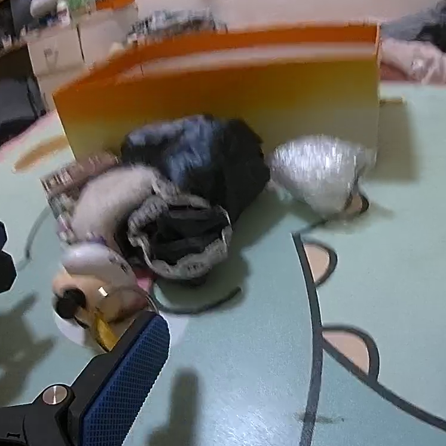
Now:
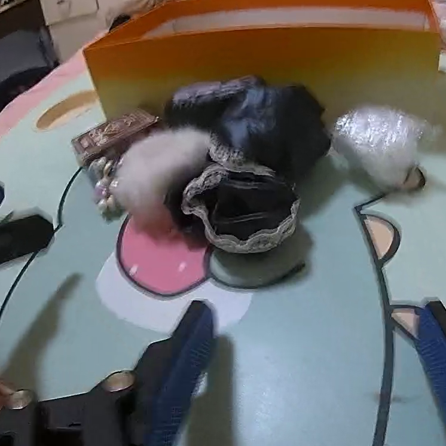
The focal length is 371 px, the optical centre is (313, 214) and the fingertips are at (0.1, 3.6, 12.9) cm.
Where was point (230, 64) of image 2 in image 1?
[182, 104]
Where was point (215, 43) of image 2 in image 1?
[168, 84]
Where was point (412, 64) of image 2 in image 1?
[352, 93]
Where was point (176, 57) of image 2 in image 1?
[134, 99]
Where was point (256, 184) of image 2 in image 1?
[191, 214]
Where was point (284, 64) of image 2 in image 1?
[231, 101]
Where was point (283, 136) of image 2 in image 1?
[217, 168]
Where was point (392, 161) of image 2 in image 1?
[327, 186]
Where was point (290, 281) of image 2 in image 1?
[225, 307]
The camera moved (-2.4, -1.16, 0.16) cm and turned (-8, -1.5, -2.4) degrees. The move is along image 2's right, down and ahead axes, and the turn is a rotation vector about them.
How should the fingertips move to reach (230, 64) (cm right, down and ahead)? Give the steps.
In image 1: (182, 104)
Lens distortion: too large to triangulate
Depth ≈ 19.9 cm
Right of the camera ≈ -4.8 cm
Down from the camera ≈ -8.7 cm
From the fingertips = (right, down, depth) − fingertips = (-4.8, -8.7, 19.9) − (0.1, 3.6, 12.9) = (-4.9, -12.3, 7.0) cm
Between the fingers? no
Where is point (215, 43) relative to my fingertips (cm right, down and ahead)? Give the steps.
In image 1: (168, 84)
Lens distortion: too large to triangulate
Depth ≈ 19.0 cm
Right of the camera ≈ -5.6 cm
Down from the camera ≈ -9.7 cm
From the fingertips = (right, down, depth) − fingertips = (-5.6, -9.7, 19.0) − (0.1, 3.6, 12.9) = (-5.7, -13.3, 6.1) cm
Between the fingers? no
